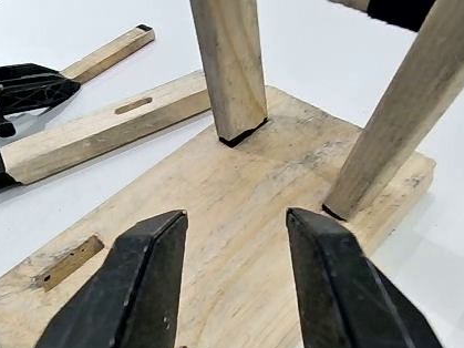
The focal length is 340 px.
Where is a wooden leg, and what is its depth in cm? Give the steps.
Pixel: (224, 4)
Endpoints: (196, 28), (256, 16)
Span in the image = √((256 - 196)² + (28 - 16)²) = 61 px
Actual span ≈ 3.4 cm
Distance from the camera = focal length · actual span / span in the image = 340 · 3.4 / 61 = 19.0 cm
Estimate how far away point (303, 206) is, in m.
0.19
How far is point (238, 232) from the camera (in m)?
0.18
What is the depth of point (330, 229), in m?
0.08
